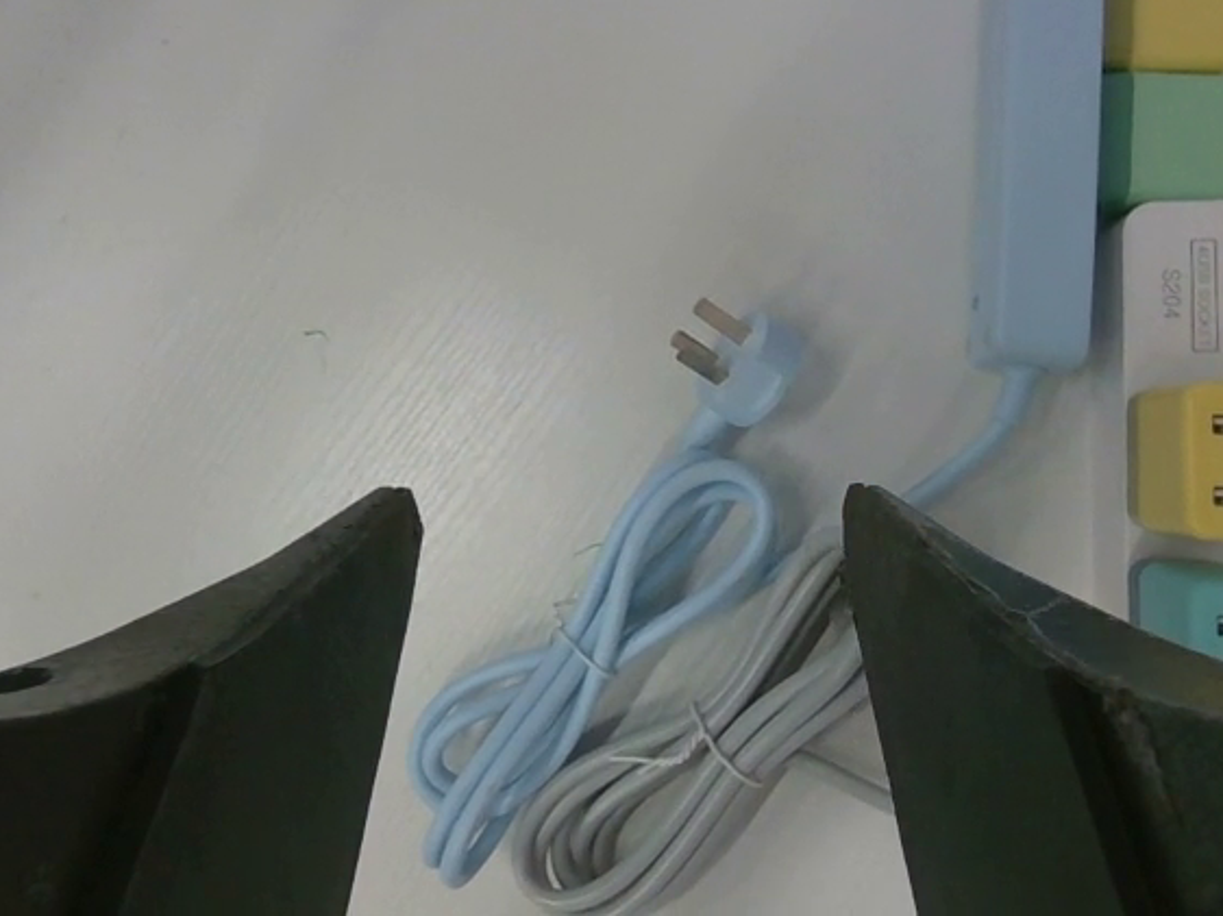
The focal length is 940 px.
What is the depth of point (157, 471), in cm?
37.0
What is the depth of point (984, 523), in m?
0.312
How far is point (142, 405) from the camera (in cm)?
37.3
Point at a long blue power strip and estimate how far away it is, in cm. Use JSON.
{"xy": [1041, 273], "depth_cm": 27.3}
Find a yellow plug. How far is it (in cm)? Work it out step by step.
Pixel: (1213, 427)
Endpoints: (1212, 384), (1212, 540)
Span in pixels = 540 − 384 = 156 px
Physical span ≈ 3.9 cm
Depth = focal length × physical span ÷ span in pixels = 940 × 3.9 ÷ 156 = 23.5 cm
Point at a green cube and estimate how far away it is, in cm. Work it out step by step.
Pixel: (1167, 112)
Endpoints: (1169, 75), (1169, 199)
Span in pixels = 199 − 75 = 124 px
Physical span ≈ 3.8 cm
Depth = focal length × physical span ÷ span in pixels = 940 × 3.8 ÷ 124 = 28.8 cm
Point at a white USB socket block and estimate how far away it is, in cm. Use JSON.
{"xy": [1200, 257], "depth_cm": 27.9}
